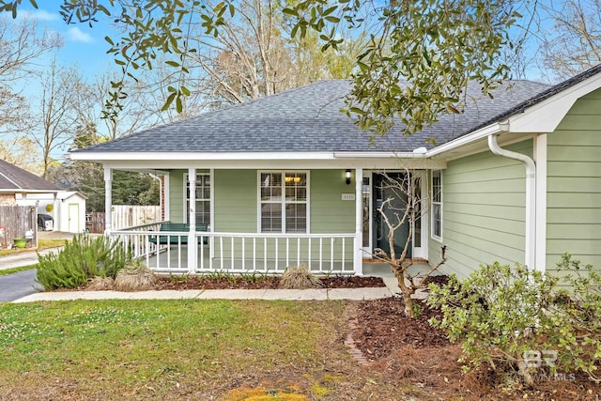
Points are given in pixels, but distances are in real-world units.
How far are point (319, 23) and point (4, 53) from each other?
19927 millimetres

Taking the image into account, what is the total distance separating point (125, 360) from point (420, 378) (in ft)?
9.28

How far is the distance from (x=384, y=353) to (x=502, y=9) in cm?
353

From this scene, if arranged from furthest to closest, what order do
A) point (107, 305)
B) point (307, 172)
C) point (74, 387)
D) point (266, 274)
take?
point (307, 172)
point (266, 274)
point (107, 305)
point (74, 387)

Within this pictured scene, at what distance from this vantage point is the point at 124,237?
827 centimetres

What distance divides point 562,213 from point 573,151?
2.26 feet

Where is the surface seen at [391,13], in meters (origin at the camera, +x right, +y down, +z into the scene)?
(0.78, -1.61, 3.46)

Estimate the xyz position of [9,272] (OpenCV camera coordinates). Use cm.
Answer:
(-714, 178, 987)

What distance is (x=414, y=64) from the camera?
3.51m

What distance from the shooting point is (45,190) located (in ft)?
58.4

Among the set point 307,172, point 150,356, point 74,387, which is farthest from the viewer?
point 307,172

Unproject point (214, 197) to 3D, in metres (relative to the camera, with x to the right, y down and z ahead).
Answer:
(-2.08, -0.07, 9.73)

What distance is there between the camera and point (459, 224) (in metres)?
7.25

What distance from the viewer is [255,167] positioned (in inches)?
331

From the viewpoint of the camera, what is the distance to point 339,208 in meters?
9.57

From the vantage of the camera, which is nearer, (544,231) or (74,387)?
(74,387)

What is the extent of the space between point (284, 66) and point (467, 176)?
15.3 m

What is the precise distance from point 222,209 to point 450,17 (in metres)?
7.19

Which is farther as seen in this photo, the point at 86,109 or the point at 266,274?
the point at 86,109

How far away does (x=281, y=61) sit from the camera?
20.2 metres

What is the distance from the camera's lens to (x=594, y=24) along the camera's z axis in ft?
28.0

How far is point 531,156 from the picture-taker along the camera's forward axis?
4543 millimetres
